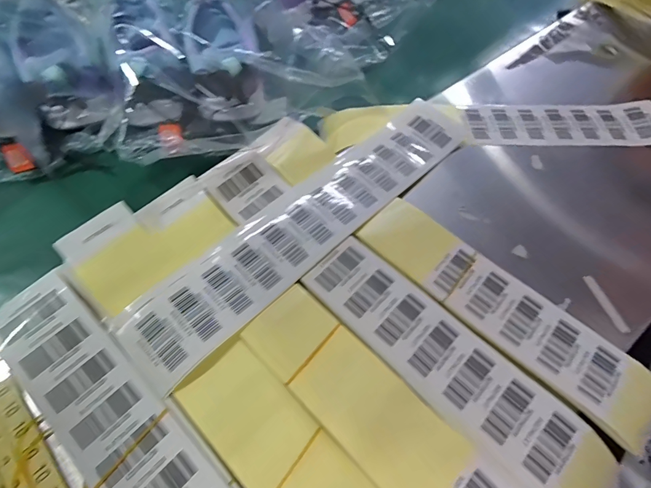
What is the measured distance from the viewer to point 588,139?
0.370 m

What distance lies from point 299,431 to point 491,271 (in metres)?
0.171

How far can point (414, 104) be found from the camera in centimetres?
36.0

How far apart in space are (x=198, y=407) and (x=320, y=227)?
0.142 meters

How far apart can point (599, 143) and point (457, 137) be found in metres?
0.129

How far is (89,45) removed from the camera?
319 millimetres

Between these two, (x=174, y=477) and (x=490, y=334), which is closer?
(x=174, y=477)

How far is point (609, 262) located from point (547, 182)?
79 mm

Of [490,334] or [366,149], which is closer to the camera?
[490,334]

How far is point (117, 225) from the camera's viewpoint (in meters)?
0.245

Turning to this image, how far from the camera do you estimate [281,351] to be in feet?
0.753

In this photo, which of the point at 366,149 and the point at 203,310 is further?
the point at 366,149

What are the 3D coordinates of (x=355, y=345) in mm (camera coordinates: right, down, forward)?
(17, 63, 238)

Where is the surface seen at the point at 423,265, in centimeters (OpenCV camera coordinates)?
(6.9, 1.5, 27.8)

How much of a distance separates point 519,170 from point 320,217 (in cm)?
18.5

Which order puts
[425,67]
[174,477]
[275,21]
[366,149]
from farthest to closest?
[425,67] → [275,21] → [366,149] → [174,477]

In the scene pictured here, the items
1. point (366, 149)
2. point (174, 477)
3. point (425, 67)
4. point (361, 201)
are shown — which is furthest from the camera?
point (425, 67)

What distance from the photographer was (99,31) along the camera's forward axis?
324 mm

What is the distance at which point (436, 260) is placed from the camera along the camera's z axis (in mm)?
282

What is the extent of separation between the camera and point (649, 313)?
285 millimetres

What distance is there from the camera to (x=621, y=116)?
0.389m

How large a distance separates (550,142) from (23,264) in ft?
1.508

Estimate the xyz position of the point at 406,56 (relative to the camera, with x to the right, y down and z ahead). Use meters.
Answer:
(0.120, -0.284, 0.589)
